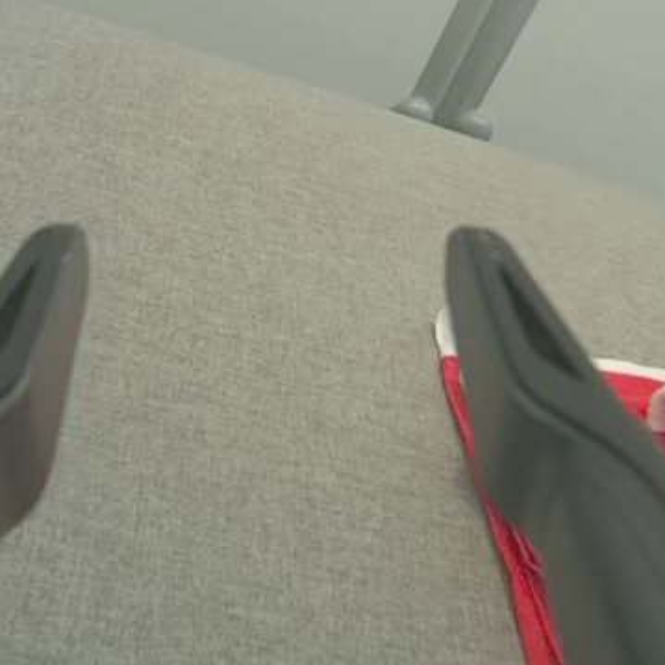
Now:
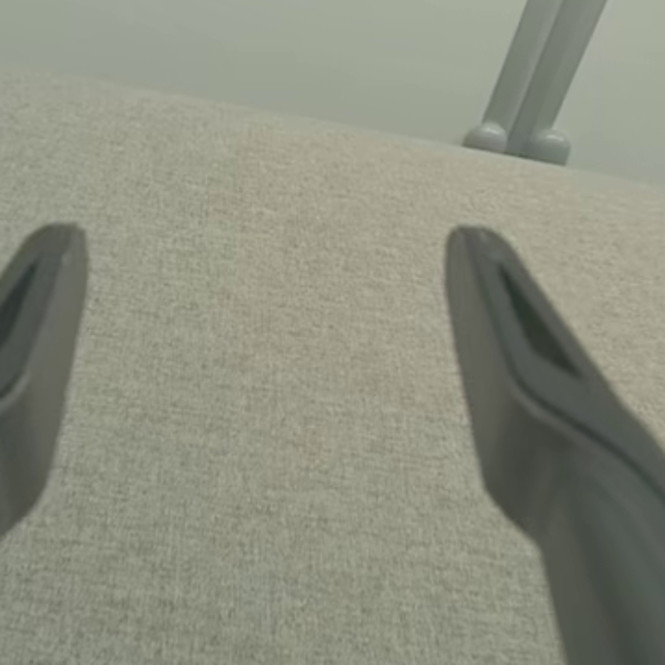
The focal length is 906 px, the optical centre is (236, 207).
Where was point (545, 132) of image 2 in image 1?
[471, 113]
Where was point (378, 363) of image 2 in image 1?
[274, 294]
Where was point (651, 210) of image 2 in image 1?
[557, 187]
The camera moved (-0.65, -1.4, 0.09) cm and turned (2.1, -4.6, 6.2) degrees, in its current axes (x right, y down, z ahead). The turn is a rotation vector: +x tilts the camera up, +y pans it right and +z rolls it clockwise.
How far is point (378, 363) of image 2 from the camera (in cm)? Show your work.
In image 1: (274, 294)
Lens distortion: small
Without the rotation = (274, 294) rotated by (-2.1, 4.6, -6.2) degrees = (359, 320)
Shift in y = 320 - 363 = -43 px
Pixels from centre = 320 - 207 = 113 px
Depth = (focal length * move down - pixels from centre * move ahead) / shift = (906 * (-1.4) - 113 * 0.09) / (-43) = (-1268.4 - 10.17) / (-43) = -1278.57 / (-43) = 29.7 cm
